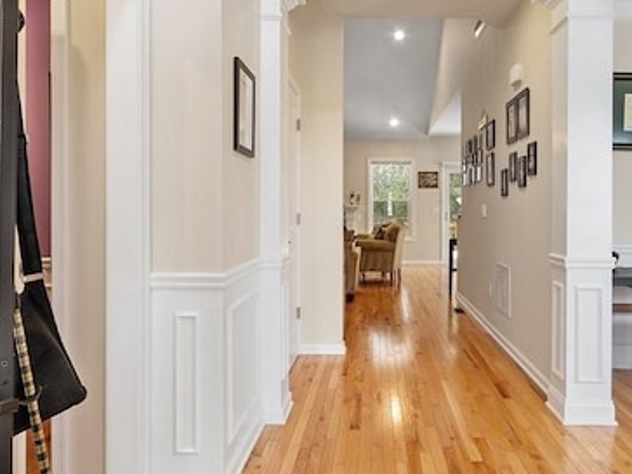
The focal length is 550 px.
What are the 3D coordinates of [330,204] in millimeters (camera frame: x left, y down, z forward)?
(-131, -269, 4425)

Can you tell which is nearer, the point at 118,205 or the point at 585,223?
the point at 118,205

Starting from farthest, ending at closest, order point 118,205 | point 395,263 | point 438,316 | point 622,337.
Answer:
1. point 395,263
2. point 438,316
3. point 622,337
4. point 118,205

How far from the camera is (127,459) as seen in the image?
7.35 ft

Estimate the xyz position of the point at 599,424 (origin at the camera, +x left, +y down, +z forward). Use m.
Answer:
(-1.48, 0.98, 2.78)

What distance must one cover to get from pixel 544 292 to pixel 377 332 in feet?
6.95

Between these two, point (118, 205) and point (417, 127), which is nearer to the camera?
point (118, 205)

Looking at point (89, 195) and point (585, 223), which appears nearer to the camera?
point (89, 195)

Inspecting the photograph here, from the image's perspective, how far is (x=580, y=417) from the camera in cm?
281

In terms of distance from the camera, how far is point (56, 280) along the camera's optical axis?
232 cm

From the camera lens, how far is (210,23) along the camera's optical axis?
7.22ft

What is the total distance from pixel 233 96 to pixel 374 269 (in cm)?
648

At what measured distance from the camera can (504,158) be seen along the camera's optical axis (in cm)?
430

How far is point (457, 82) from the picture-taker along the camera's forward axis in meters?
7.03

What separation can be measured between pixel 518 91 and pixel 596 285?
67.0 inches

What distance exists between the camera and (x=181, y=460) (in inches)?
89.8

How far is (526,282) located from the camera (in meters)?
3.65

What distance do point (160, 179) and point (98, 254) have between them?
1.30 feet

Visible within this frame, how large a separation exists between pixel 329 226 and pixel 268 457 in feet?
7.02

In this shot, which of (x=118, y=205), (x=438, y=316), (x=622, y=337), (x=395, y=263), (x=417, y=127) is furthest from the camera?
(x=417, y=127)

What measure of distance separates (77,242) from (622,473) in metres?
2.46

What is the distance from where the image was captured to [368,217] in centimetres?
1174

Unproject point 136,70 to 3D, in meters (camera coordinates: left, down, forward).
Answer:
(0.67, -0.64, 2.17)
